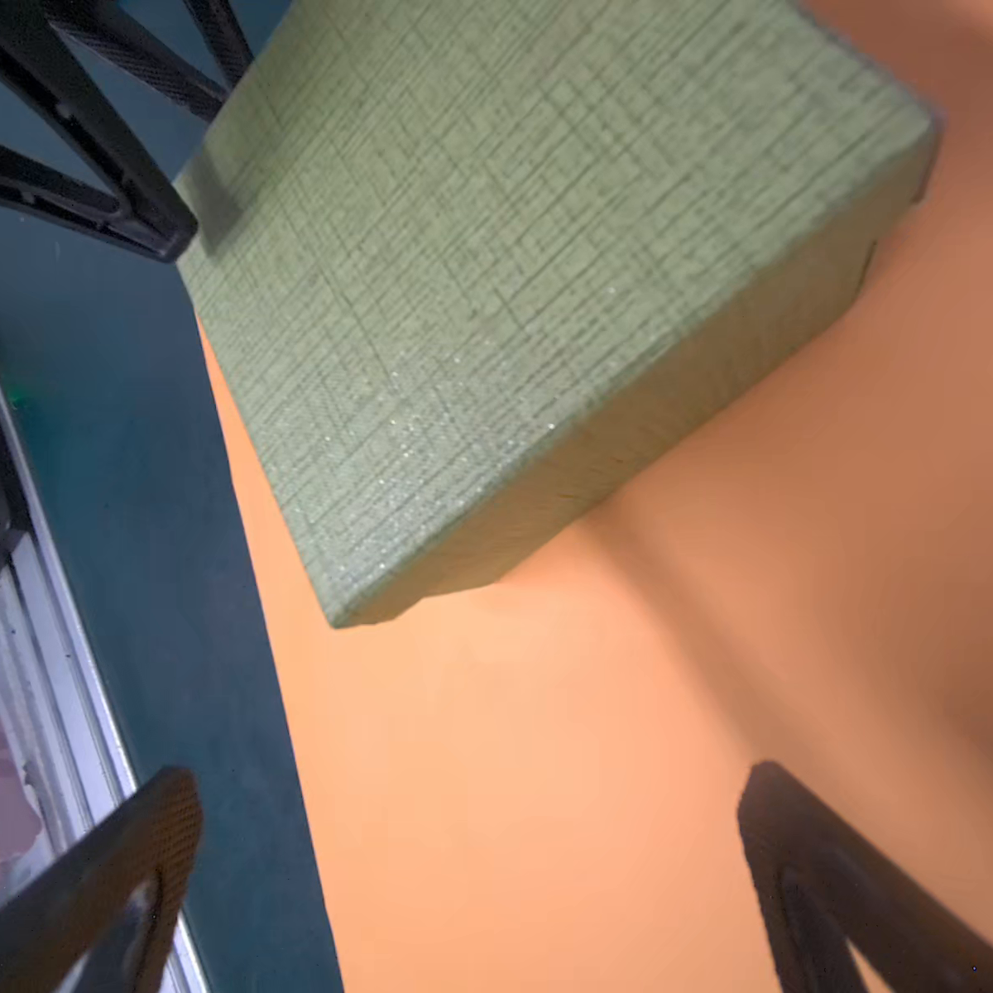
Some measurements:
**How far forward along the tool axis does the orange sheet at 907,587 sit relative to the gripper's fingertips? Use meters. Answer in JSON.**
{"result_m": 0.049}

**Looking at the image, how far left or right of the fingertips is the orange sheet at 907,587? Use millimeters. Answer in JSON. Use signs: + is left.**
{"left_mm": -111}

